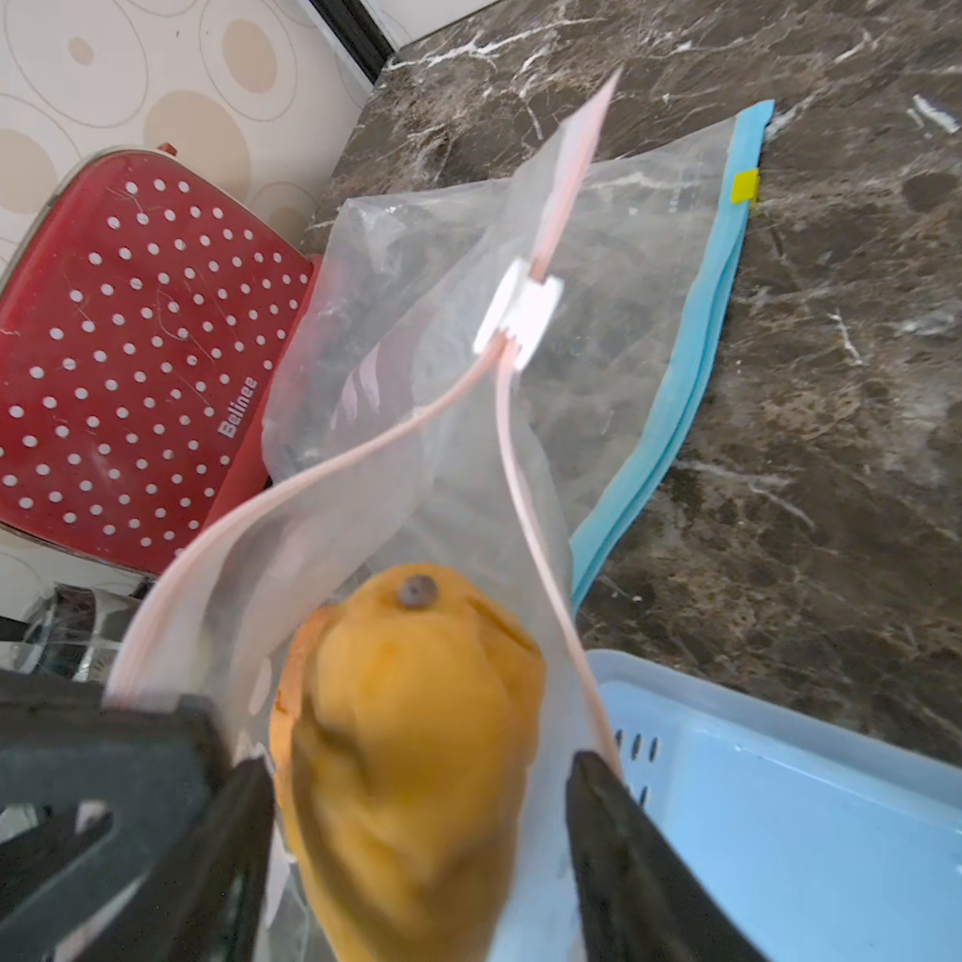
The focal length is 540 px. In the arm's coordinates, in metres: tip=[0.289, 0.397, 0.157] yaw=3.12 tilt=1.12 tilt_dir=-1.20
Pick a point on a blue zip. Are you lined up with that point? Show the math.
Blue zip: pixel (693, 350)
Going straight down, the gripper lands at: (666, 799)
Error right in the picture ≈ 0.049 m
Error up in the picture ≈ 0.159 m
Picture right, in the arm's axes = (cos(yaw), sin(yaw)) = (cos(3.12), sin(3.12)) = (-1.000, 0.022)
Picture up, in the arm's axes = (-sin(yaw), cos(yaw)) = (-0.022, -1.000)
Move = error right × picture right + error up × picture up = 0.049 × (-1.000, 0.022) + 0.159 × (-0.022, -1.000) = (-0.052, -0.158) m
Goal = tip + move = (0.289, 0.397) + (-0.052, -0.158) = (0.237, 0.239) m
Distance to move = √((-0.052)² + (-0.158)²) = 0.166 m
Lined up (within 0.02 m)? 0.166 ≥ 0.02, so no
